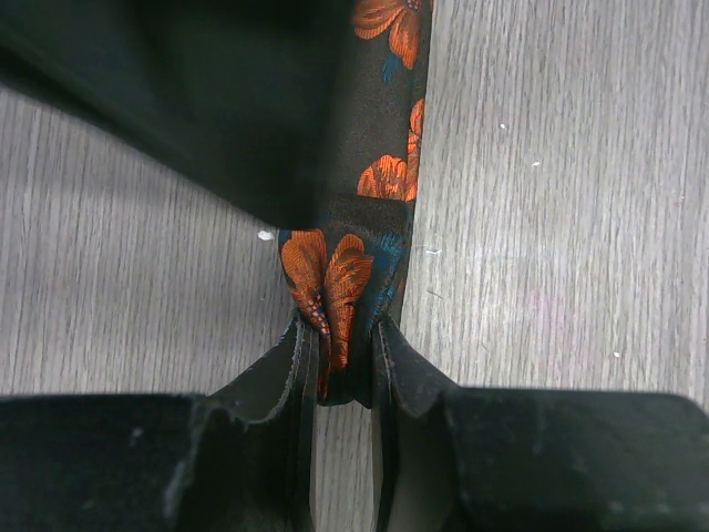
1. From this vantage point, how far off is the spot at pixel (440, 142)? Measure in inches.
6.3 in.
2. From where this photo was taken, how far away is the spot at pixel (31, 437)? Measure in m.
0.031 m.
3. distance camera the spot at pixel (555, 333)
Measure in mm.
157 mm.
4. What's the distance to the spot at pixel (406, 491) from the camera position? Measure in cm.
6.0 cm.
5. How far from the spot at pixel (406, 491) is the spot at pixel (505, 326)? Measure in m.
0.108 m.
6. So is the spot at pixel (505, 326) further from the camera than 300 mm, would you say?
No.
